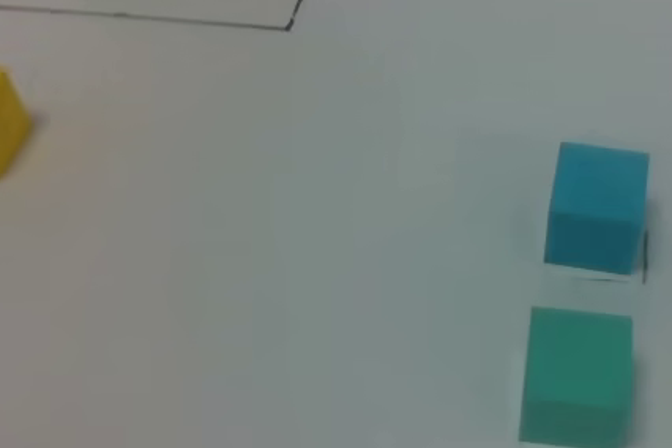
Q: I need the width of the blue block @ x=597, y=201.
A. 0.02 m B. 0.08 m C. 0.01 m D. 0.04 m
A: D.
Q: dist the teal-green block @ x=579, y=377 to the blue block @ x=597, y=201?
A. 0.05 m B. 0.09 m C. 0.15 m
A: B.
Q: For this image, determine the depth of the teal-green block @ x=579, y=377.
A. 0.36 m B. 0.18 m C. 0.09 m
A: A.
